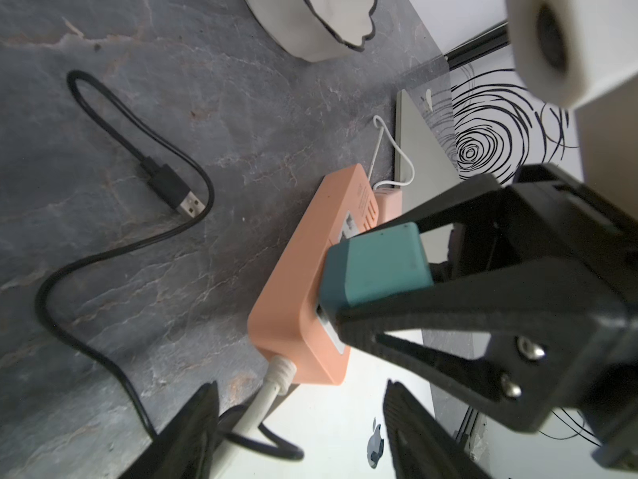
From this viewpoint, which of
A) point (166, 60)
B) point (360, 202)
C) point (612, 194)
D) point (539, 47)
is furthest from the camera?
point (360, 202)

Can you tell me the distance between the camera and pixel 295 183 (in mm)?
205

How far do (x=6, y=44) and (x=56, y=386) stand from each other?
119 mm

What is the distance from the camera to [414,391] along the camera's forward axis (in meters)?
0.328

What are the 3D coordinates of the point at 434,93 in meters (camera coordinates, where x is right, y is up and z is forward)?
(0.223, 0.266, 0.542)

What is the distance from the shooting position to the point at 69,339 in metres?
0.096

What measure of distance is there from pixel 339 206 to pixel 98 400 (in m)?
0.150

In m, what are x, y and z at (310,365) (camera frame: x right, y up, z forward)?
(-0.005, -0.054, 0.123)

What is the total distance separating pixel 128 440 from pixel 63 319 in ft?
0.187

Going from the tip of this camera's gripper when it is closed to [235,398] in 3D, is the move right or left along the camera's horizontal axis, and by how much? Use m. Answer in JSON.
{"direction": "left", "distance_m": 0.042}

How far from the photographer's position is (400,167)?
1.131 ft

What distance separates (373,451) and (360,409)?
4.5 centimetres

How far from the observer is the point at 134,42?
0.122 metres

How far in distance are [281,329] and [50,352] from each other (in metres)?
0.087

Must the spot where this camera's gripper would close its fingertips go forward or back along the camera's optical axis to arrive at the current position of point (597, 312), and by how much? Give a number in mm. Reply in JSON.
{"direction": "back", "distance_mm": 22}

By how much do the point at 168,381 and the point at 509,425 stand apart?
0.144 metres

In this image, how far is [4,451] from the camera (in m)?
0.081

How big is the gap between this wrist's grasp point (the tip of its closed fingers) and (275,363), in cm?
3.3

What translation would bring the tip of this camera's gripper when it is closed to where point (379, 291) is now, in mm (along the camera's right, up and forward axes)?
(31, 32, 13)

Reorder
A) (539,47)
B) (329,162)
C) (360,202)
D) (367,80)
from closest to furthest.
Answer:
(539,47), (360,202), (329,162), (367,80)

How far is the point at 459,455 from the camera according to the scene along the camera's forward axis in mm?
64

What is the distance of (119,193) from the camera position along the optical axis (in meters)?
0.113

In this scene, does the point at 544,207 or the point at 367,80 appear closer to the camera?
the point at 544,207

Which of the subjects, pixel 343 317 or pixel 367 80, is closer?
pixel 343 317

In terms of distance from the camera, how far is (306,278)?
0.426ft

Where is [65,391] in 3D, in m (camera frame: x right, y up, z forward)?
(-0.097, -0.054, 0.094)

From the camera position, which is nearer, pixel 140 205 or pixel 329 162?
pixel 140 205
